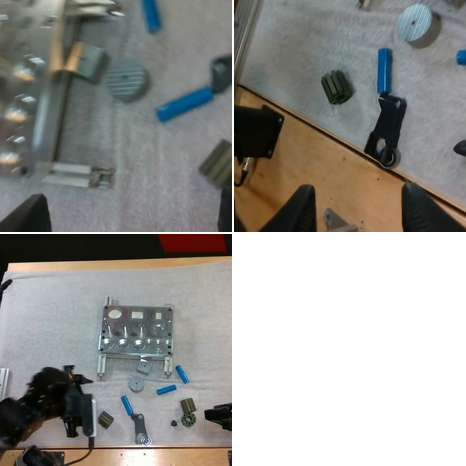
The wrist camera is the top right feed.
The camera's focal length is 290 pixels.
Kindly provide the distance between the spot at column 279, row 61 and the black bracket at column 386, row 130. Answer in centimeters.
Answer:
About 30.9 centimeters
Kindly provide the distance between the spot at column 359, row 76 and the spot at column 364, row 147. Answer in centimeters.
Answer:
About 11.2 centimeters
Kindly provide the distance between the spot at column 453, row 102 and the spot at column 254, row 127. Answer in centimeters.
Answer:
About 34.9 centimeters
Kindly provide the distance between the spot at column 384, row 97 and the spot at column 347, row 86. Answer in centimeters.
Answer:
About 6.8 centimeters
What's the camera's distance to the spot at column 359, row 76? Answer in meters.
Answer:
About 0.466 meters
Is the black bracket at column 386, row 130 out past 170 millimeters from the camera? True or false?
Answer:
True
